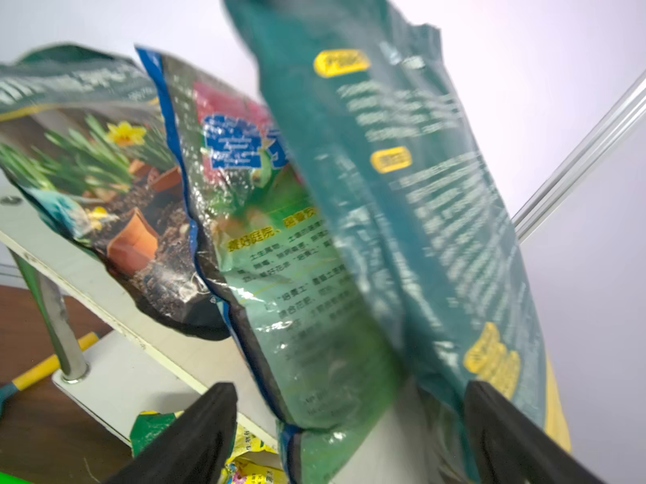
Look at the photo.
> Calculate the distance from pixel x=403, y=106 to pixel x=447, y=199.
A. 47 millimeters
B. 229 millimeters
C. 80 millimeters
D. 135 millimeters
A
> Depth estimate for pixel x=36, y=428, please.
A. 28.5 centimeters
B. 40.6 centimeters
B
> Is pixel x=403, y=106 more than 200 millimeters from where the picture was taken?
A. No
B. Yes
A
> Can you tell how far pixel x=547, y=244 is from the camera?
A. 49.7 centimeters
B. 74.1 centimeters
A
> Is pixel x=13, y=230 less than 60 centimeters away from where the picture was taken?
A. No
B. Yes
B
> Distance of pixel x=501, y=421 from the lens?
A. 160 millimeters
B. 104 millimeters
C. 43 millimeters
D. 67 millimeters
D
